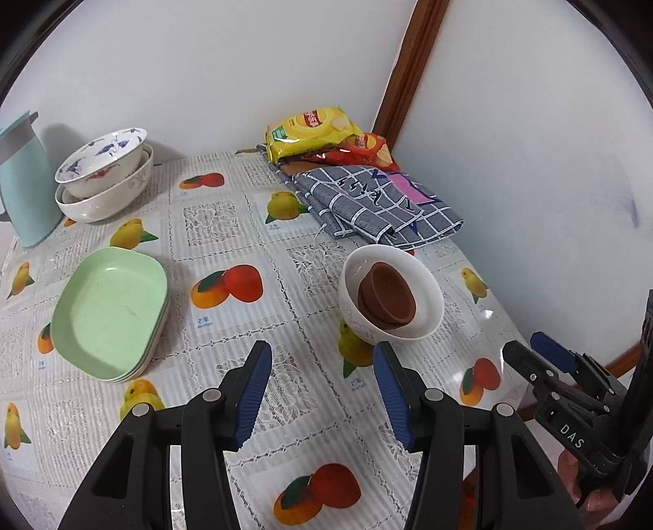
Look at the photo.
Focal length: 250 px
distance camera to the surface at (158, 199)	13 inches
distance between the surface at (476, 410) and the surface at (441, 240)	16 inches
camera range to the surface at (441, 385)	10 inches
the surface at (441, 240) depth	17 inches
